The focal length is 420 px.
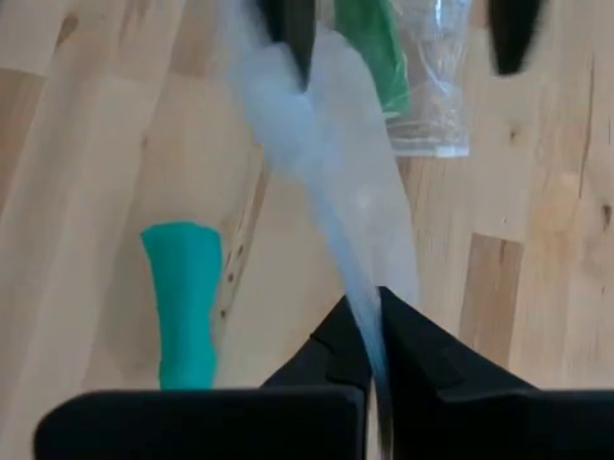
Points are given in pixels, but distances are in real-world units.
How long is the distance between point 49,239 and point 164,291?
0.095 meters

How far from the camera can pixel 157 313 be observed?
303 millimetres

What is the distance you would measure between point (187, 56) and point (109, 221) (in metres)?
0.142

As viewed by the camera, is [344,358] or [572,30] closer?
[344,358]

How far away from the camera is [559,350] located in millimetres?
311

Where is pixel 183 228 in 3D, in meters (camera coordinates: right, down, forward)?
(-0.087, -0.001, 0.300)

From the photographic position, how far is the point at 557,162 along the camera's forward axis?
0.332 meters

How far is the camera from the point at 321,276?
1.028 feet

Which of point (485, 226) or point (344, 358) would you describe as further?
point (485, 226)

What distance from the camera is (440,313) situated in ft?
1.024

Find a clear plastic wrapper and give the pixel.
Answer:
[325,141]

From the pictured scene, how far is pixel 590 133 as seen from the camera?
0.336 meters

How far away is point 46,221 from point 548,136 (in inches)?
15.74

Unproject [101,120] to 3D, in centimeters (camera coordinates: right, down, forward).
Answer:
(-15.6, -8.4, 32.5)

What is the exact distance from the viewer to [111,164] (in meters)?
0.321

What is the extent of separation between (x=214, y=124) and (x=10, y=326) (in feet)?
0.671

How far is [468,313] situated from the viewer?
31.3 cm
